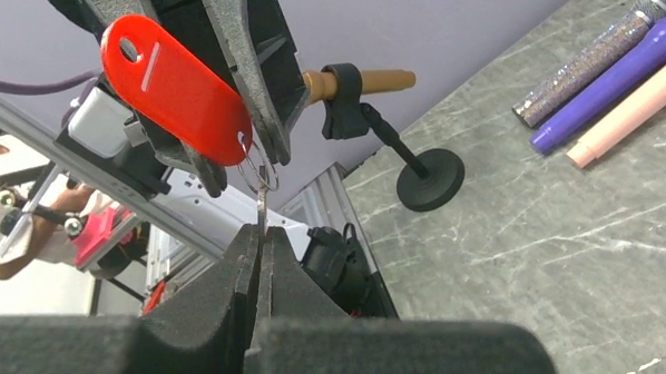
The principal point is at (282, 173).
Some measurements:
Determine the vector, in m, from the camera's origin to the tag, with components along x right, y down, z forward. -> [-0.032, -0.025, 0.140]
